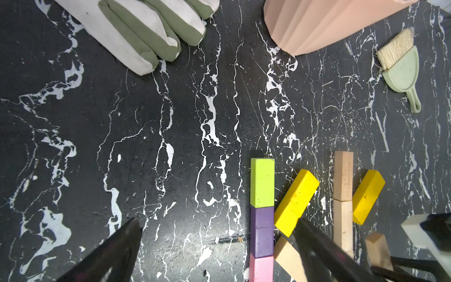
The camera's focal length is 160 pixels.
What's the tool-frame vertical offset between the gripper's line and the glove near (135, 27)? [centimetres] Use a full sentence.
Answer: In the gripper frame, the vertical correction needed to align with the glove near (135, 27) is 11.1 centimetres up.
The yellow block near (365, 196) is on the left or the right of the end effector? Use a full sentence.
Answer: To center on the yellow block near (365, 196), the arm must translate right.
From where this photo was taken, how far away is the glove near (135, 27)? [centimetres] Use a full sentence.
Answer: The camera is separated from the glove near (135, 27) by 17.9 centimetres.
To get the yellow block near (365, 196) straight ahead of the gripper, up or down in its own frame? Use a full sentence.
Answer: In the tool frame, the vertical direction toward the yellow block near (365, 196) is down.
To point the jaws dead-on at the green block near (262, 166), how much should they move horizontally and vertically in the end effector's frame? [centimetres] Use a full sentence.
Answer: In the gripper's own frame, pointing the fingers straight at the green block near (262, 166) calls for a shift of 5.6 centimetres to the right and 4.0 centimetres down.
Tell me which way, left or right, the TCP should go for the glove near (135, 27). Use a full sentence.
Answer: To line up with the glove near (135, 27), the gripper must shift left.
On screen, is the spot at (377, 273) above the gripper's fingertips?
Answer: No.
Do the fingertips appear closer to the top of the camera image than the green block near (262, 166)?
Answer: No.
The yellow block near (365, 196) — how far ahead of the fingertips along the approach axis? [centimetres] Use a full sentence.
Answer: Measured along the approach axis, the fingertips are short of the yellow block near (365, 196) by 13.7 centimetres.
